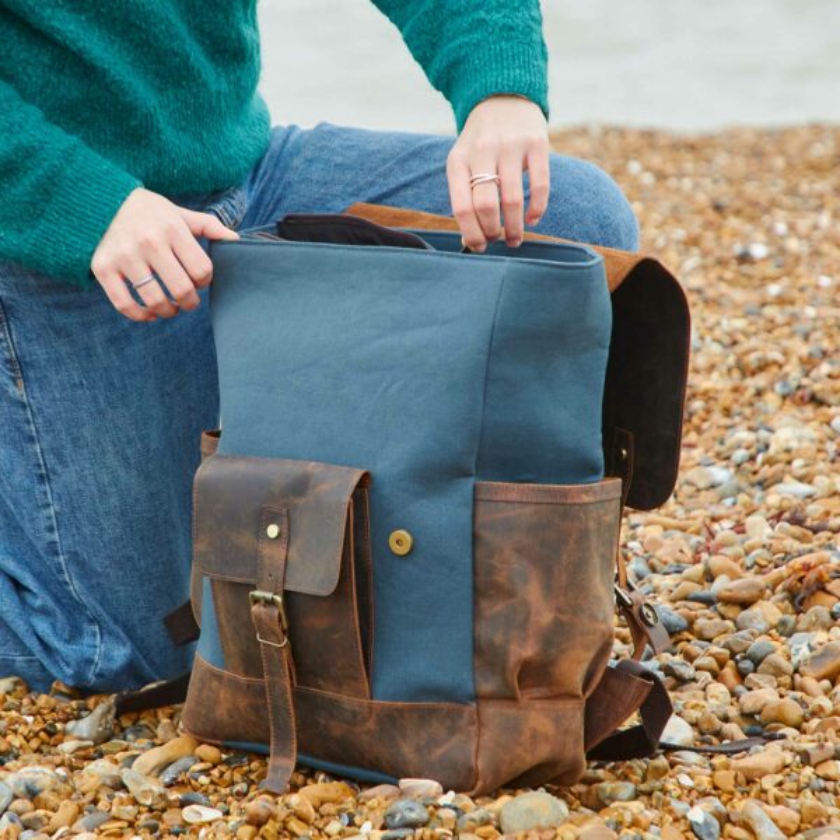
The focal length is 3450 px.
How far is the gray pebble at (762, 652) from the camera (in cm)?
314.0
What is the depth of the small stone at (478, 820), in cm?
282.7
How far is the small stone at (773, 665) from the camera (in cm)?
310.9
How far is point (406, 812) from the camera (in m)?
2.830
